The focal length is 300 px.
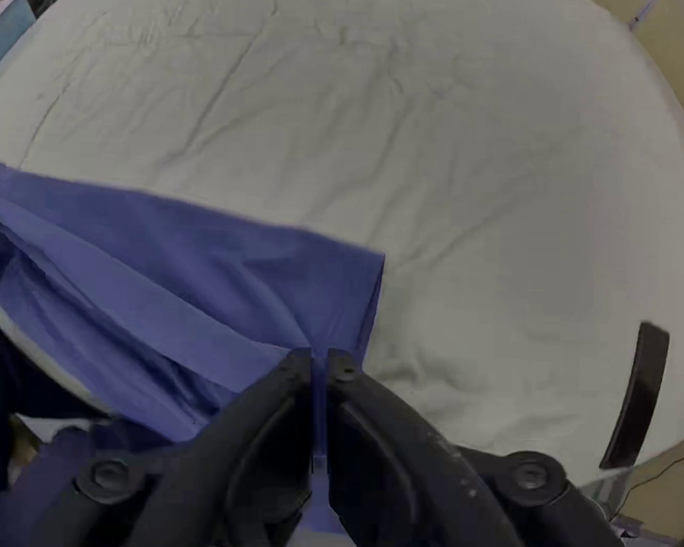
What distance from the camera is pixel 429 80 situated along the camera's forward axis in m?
0.25

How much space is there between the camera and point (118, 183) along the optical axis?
21.7cm

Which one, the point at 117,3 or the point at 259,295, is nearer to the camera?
the point at 259,295

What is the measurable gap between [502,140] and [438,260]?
146mm

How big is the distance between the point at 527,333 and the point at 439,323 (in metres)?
0.08

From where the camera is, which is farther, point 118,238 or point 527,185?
point 527,185

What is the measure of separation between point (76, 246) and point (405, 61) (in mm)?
376

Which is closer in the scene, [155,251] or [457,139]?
[155,251]

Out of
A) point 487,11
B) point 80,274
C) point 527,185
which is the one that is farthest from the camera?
point 487,11

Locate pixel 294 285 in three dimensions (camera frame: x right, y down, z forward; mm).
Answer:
(-31, 8, 190)

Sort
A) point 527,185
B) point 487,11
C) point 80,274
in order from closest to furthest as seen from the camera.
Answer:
point 80,274 → point 527,185 → point 487,11

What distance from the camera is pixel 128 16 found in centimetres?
28.4

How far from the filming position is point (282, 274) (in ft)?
0.63

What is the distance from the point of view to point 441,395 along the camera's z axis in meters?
0.19

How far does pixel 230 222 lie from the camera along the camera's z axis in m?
0.21

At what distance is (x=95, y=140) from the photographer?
0.745 feet

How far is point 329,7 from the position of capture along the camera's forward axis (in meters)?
0.28

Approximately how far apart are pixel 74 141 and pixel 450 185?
0.42 meters

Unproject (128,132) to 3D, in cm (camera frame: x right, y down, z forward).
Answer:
(-22.5, -14.0, 22.9)

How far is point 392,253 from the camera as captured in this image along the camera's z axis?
0.21m

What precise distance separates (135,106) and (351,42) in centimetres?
26.0

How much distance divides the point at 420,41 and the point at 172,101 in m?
0.30

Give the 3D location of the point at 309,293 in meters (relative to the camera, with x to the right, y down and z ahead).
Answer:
(-0.021, 0.013, 0.189)
